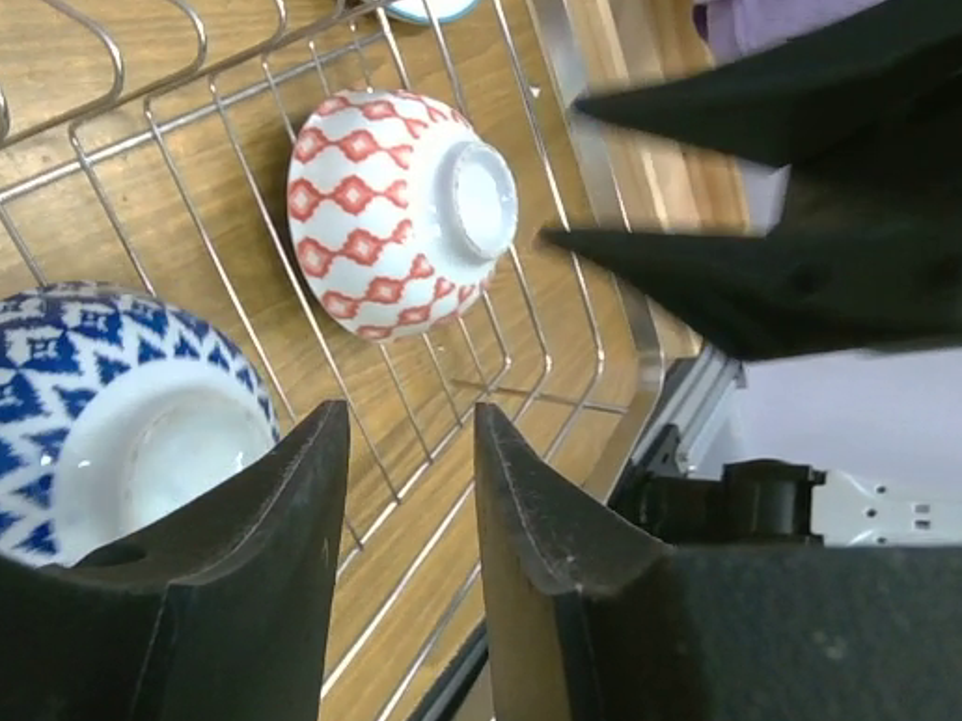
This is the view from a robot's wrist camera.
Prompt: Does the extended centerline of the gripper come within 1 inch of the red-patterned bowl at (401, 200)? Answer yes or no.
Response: No

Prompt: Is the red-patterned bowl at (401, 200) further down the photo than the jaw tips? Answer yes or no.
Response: No

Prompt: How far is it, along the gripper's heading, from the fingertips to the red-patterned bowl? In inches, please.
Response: 5.5

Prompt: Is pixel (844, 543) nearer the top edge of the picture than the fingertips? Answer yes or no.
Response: No

